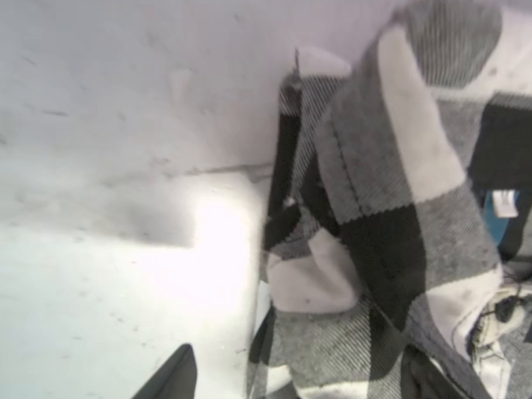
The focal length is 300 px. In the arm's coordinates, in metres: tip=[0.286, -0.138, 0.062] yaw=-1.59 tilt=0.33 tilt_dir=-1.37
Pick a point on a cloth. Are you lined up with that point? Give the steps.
Cloth: at (483, 99)
Where the gripper would land: (269, 274)
Error right in the image ≈ 0.059 m
Error up in the image ≈ 0.074 m
Image right, in the arm's axes = (cos(yaw), sin(yaw)) = (cos(-1.59), sin(-1.59)) = (-0.019, -1.000)
Image up, in the arm's axes = (-sin(yaw), cos(yaw)) = (1.000, -0.019)
Move = error right × image right + error up × image up = 0.059 × (-0.019, -1.000) + 0.074 × (1.000, -0.019) = (0.073, -0.060) m
New position = tip + move = (0.286, -0.138) + (0.073, -0.060) = (0.359, -0.198) m
Length of the move = √(0.073² + (-0.060)²) = 0.094 m
Lined up (within 0.02 m)? 0.094 ≥ 0.02, so no
